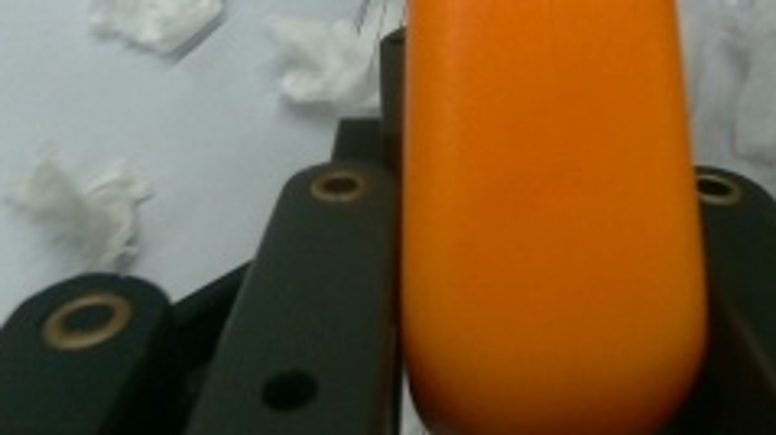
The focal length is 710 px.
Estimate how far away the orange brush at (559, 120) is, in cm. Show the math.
Physical span ≈ 2.9 cm
Opposite edges: (404, 120), (686, 120)
Span in the image = 686 − 404 = 282 px
Depth = focal length × physical span ÷ span in the image = 710 × 2.9 ÷ 282 = 7.3 cm
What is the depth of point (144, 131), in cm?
21.3
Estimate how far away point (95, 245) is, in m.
0.189
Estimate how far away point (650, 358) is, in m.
0.064
